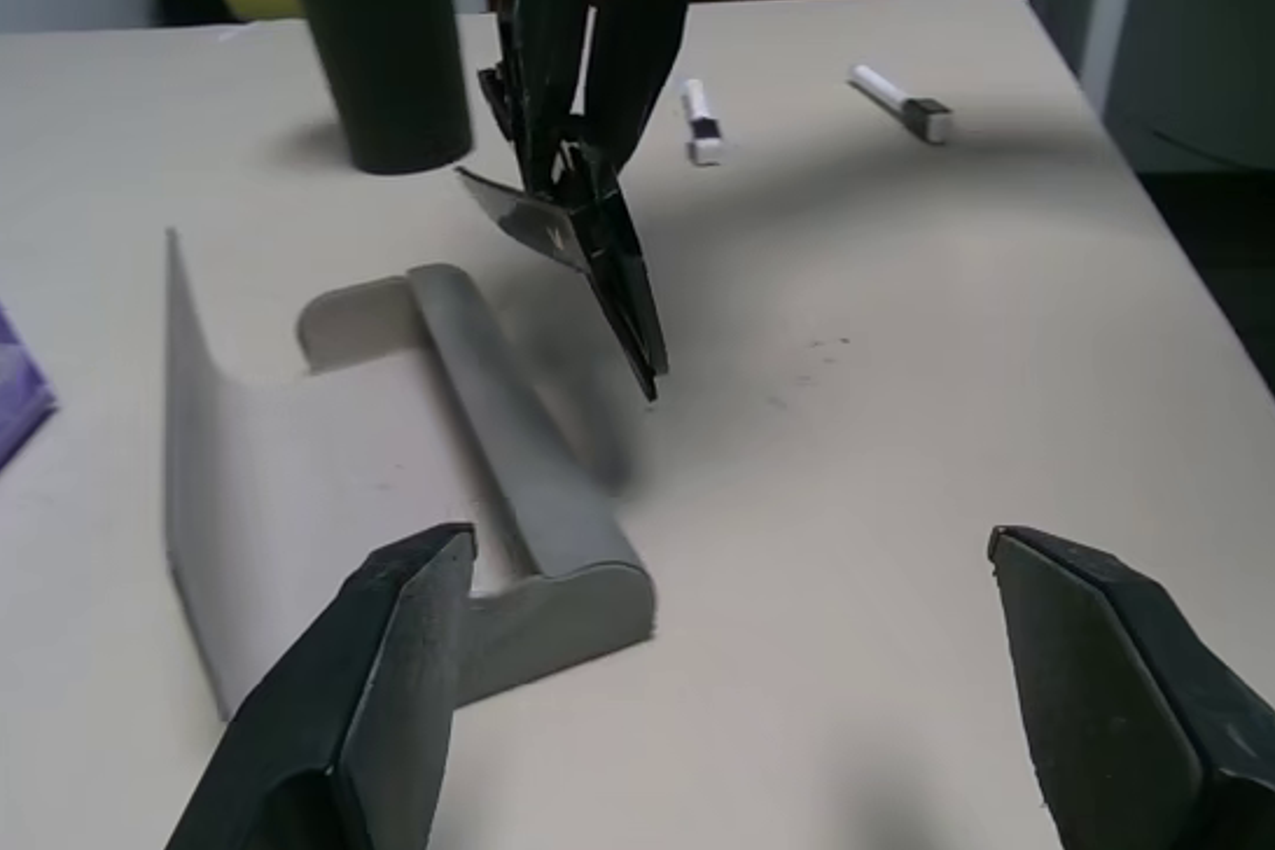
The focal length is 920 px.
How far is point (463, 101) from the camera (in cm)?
44.6
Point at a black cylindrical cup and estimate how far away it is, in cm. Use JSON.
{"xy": [388, 57], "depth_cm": 40.8}
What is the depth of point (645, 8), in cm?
20.2
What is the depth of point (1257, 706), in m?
0.081
